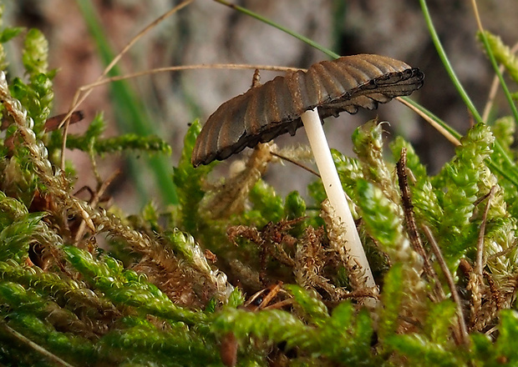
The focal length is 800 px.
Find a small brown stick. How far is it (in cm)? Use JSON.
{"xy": [411, 223], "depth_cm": 8.1}
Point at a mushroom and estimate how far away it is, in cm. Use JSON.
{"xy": [308, 111], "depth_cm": 8.6}
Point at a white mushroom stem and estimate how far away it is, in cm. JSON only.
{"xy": [336, 190], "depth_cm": 8.8}
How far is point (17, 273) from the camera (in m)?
0.083
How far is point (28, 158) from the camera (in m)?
0.088
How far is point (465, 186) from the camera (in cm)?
8.7
